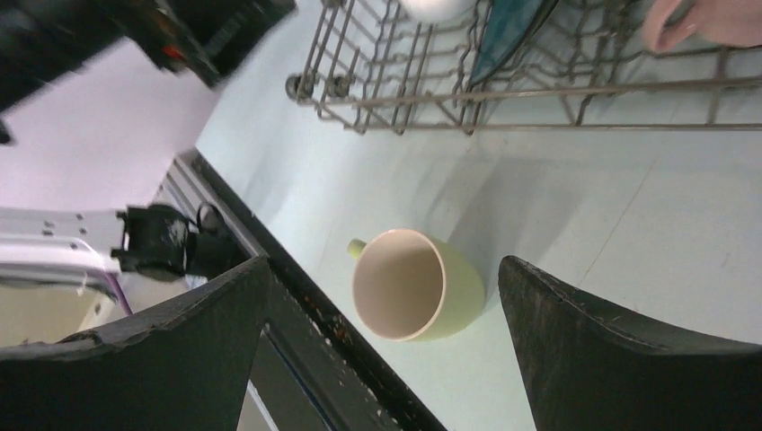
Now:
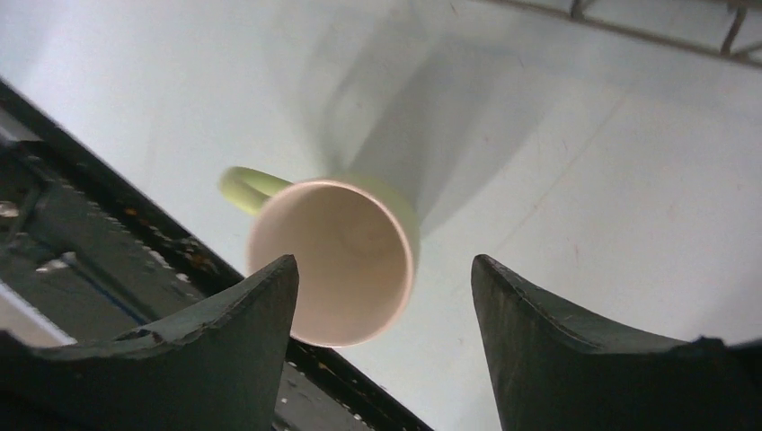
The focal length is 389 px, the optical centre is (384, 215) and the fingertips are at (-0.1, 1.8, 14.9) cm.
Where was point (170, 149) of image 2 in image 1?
[334, 253]
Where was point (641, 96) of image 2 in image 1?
[659, 170]
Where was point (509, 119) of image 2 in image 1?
[554, 205]
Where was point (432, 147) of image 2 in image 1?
[498, 232]
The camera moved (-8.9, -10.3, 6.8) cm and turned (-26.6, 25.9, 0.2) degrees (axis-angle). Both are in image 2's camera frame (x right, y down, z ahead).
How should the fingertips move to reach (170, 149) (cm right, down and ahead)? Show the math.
Same point in image 1: (334, 253)
Lens distortion: small
With the camera's turn undone = (334, 253) rotated by (26.6, -25.9, -0.2) degrees = (113, 51)
Disparity in y = 51 - 149 = -98 px
Pixels from centre = 51 - 215 = -164 px
Depth = (focal length · move down - pixels from centre · move ahead) / disparity = (389 · (-10.3) - (-164) · 6.8) / (-98) = (-4006.7 - (-1115.2)) / (-98) = -2891.5 / (-98) = 29.5 cm
Right of the camera ≈ -16.4 cm
Down from the camera ≈ -5.1 cm
From the fingertips = (right, down, depth) - fingertips = (-16.4, -5.1, 29.5) - (-0.1, 1.8, 14.9) = (-16.3, -6.9, 14.6) cm
Between the fingers? no
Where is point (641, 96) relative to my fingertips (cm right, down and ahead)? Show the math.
Same point in image 1: (659, 170)
Lens distortion: small
With the camera's turn undone = (659, 170) rotated by (26.6, -25.9, -0.2) degrees = (468, -12)
Disparity in x = 468 - 641 = -173 px
Pixels from centre = 468 - 384 = 84 px
Depth = (focal length · move right - pixels from centre · move ahead) / disparity = (389 · (-8.9) - 84 · 6.8) / (-173) = (-3462.1 - 571.2) / (-173) = -4033.3 / (-173) = 23.3 cm
Right of the camera ≈ 15.6 cm
Down from the camera ≈ -7.3 cm
From the fingertips = (right, down, depth) - fingertips = (15.6, -7.3, 23.3) - (-0.1, 1.8, 14.9) = (15.7, -9.1, 8.4) cm
Between the fingers? no
